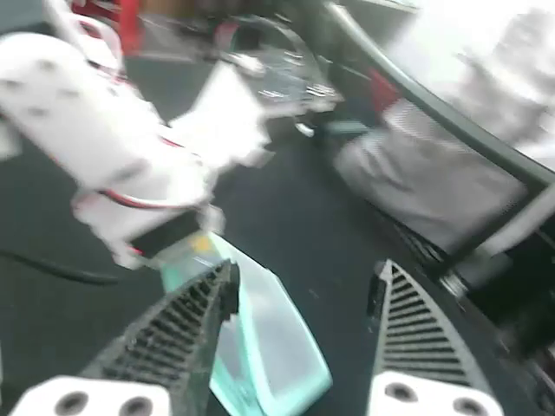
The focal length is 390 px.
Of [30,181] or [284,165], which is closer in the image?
[30,181]

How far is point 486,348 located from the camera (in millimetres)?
451

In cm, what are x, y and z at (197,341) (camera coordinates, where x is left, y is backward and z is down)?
(2.0, -9.3, 3.2)

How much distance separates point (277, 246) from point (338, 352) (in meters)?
0.126

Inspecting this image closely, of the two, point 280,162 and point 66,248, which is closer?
point 66,248

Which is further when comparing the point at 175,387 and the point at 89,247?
the point at 89,247

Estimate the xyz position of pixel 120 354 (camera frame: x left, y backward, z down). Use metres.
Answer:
(0.036, -0.087, 0.032)

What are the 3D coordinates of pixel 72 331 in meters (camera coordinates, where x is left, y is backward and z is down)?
(0.163, -0.305, 0.096)

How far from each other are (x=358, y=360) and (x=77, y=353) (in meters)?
0.247

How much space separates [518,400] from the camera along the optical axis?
419mm

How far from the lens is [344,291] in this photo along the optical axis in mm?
428

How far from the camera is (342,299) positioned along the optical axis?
1.379 ft

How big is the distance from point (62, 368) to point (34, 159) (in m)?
0.214

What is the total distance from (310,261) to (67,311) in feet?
0.787

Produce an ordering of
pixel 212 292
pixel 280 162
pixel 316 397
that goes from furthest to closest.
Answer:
pixel 280 162 > pixel 316 397 > pixel 212 292

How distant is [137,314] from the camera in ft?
1.085

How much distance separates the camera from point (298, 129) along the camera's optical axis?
59.6 cm

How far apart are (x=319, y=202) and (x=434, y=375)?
0.430m

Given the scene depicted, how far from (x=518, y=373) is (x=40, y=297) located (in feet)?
1.616

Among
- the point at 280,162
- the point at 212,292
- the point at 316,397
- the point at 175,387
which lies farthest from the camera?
the point at 280,162

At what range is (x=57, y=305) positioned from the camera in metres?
0.313

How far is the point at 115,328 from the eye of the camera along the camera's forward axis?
0.318 meters

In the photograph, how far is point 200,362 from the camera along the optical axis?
0.094 metres
